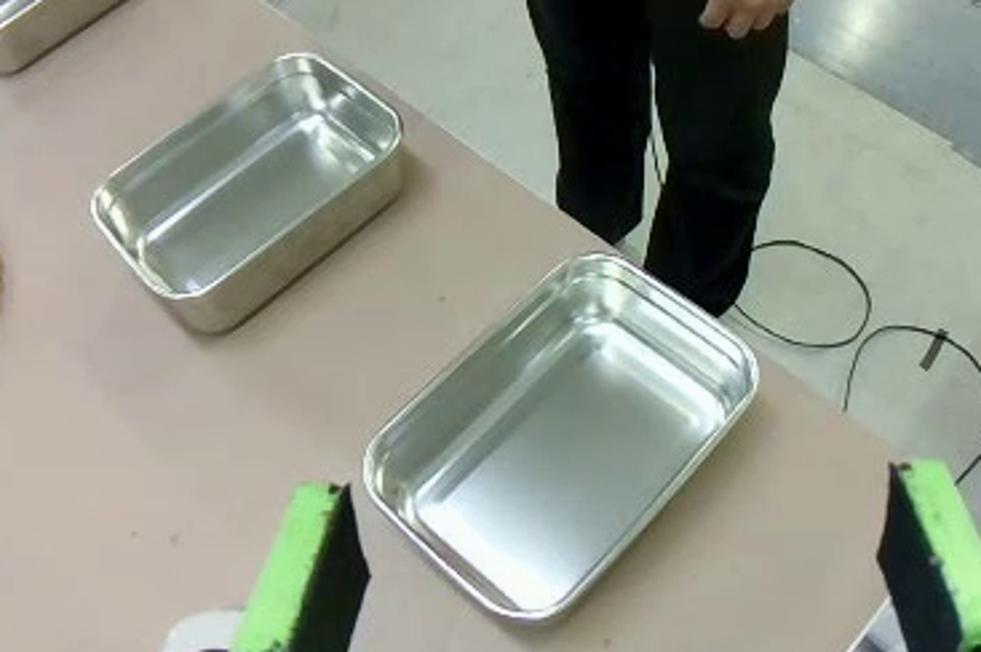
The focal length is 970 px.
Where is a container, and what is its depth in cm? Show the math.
Pixel: (535, 458)
Endpoints: (435, 562), (683, 300)
Apparent size = sqrt((683 - 435)^2 + (562 - 300)^2) = 361 px
Real size ≈ 18.7 cm
Depth = focal length * real size / apparent size = 970 * 18.7 / 361 = 50.2 cm
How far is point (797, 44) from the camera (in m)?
1.992
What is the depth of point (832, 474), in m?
0.496
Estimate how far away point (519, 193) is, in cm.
61.6
